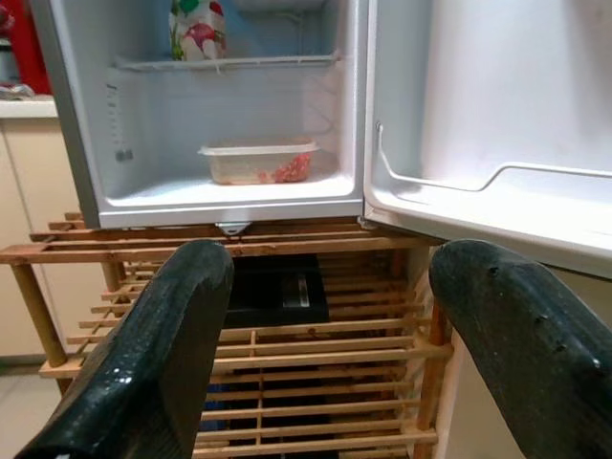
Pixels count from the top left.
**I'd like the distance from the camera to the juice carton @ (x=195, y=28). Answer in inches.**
About 21.1 inches

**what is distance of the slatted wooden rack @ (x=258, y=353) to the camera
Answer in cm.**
About 56.9 centimetres

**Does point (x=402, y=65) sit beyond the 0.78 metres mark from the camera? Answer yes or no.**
No

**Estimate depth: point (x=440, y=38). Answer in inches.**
About 14.0 inches

